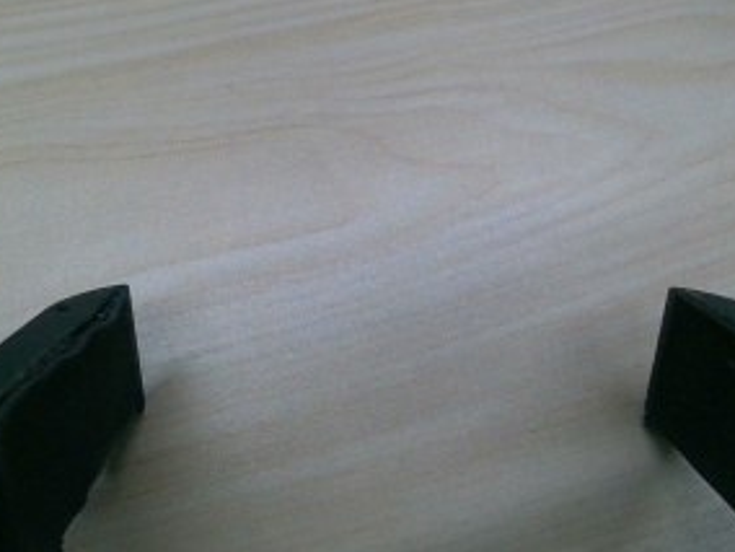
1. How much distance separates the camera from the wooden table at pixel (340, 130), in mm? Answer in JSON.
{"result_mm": 131}
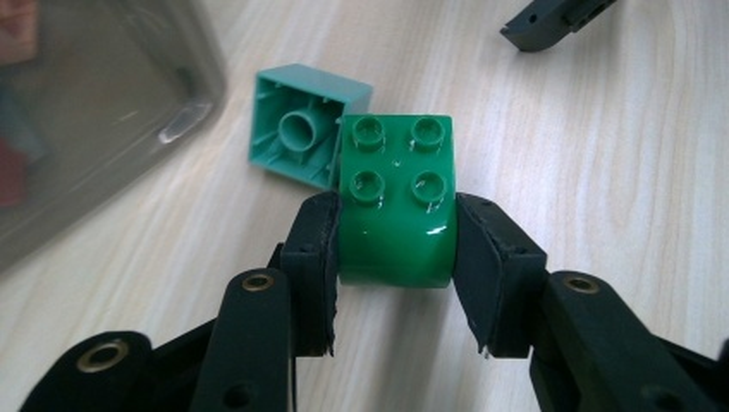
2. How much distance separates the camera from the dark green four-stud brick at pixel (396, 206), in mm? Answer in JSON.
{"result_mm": 91}
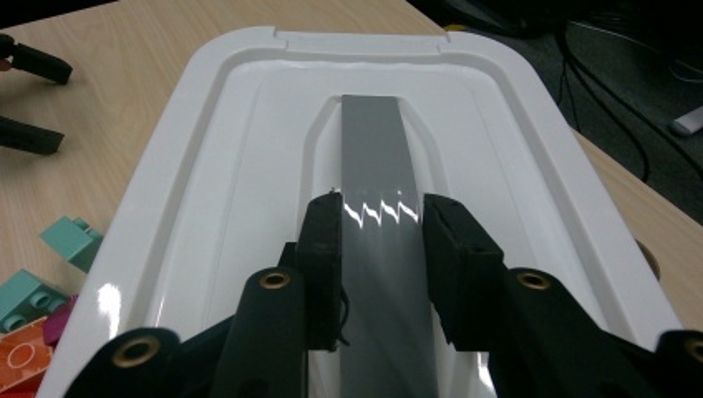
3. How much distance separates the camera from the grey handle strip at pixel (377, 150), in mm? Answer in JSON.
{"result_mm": 154}
